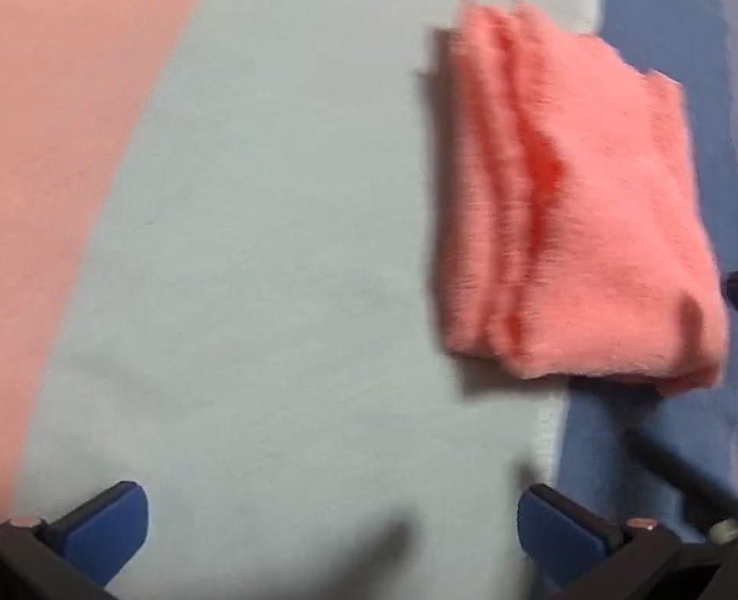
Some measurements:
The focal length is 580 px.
> Taking depth into account, what's the distance between the pink-and-grey striped bedsheet at pixel [217, 230] and the blue cover at pixel [736, 98]?
Approximately 18 inches.
> which one closer to camera, the blue cover at pixel [736, 98] or the pink-and-grey striped bedsheet at pixel [217, 230]?
The pink-and-grey striped bedsheet is closest.
> 4 inches: is the towel at pixel [573, 207] farther than that from the camera?
yes
